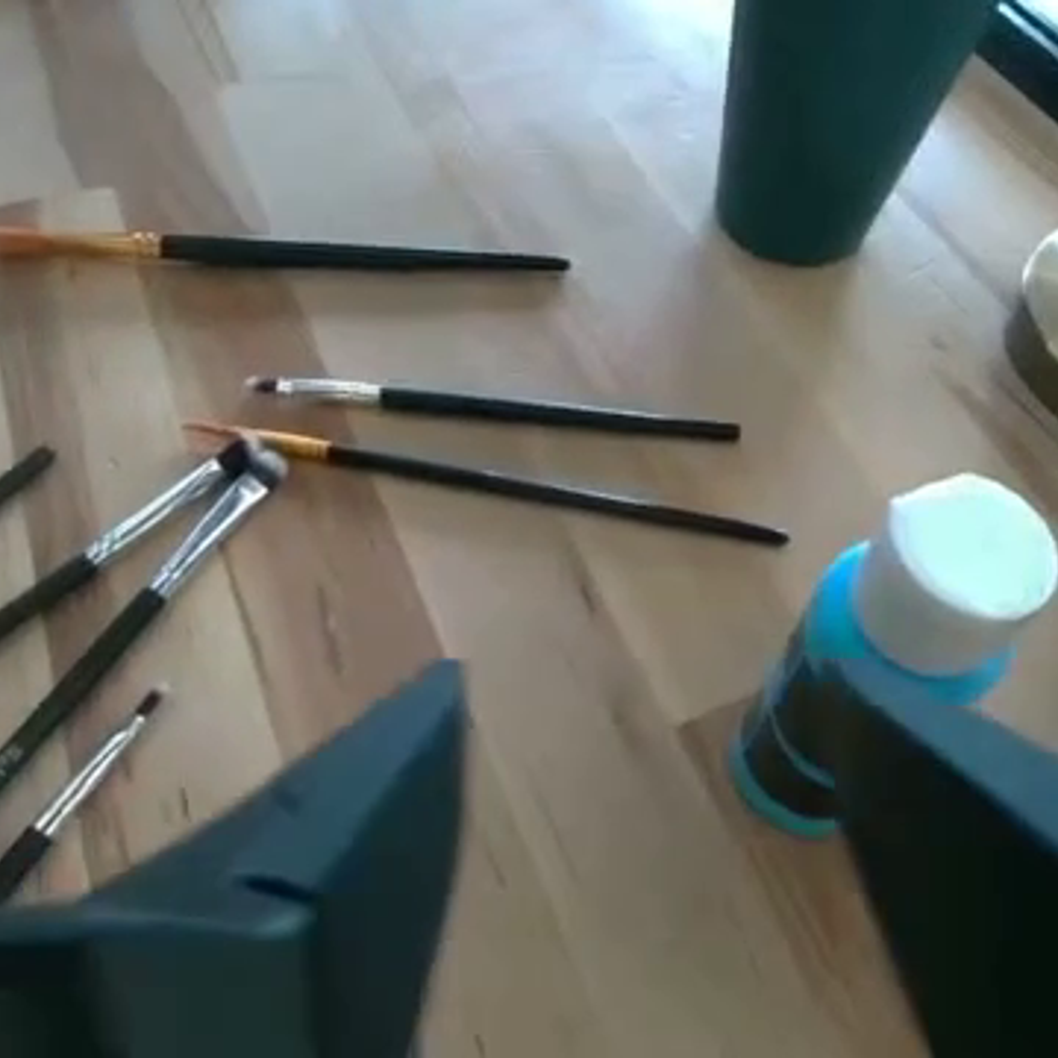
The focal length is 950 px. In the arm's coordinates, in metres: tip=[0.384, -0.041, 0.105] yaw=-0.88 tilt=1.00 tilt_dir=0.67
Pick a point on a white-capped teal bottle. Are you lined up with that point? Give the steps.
White-capped teal bottle: at (927, 592)
Spot straight below the gripper: (606, 937)
Error right in the image ≈ 0.042 m
Error up in the image ≈ 0.026 m
Image right, in the arm's axes = (cos(yaw), sin(yaw)) = (cos(-0.88), sin(-0.88)) = (0.637, -0.771)
Image up, in the arm's axes = (-sin(yaw), cos(yaw)) = (0.771, 0.637)
Move = error right · image right + error up · image up = 0.042 · (0.637, -0.771) + 0.026 · (0.771, 0.637) = (0.047, -0.016) m
Goal = tip + move = (0.384, -0.041) + (0.047, -0.016) = (0.431, -0.057) m
Distance to move = √(0.047² + (-0.016)²) = 0.050 m
Lined up (within 0.02 m)? 0.050 ≥ 0.02, so no
